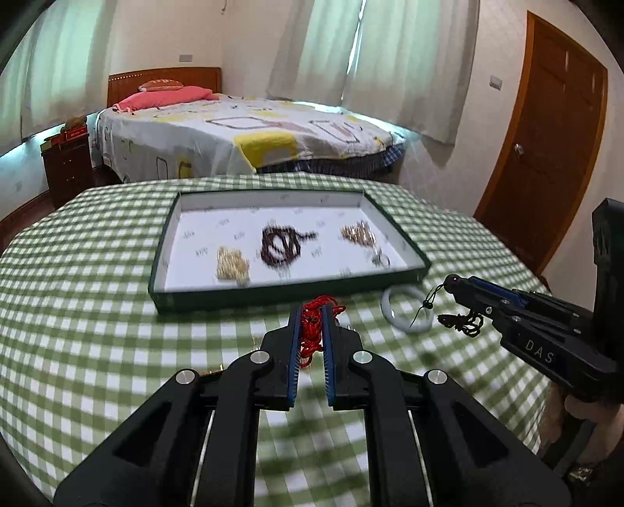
- Could you figure out which of the spot at (419,103) and the spot at (174,330) is farther away?
= spot at (419,103)
- How far is the spot at (369,61) from me, looking through this camera (m)? Digits only.
= 1.30
- How far into the scene is the spot at (428,100), counting from the camera (m)? Digits only.
= 1.24
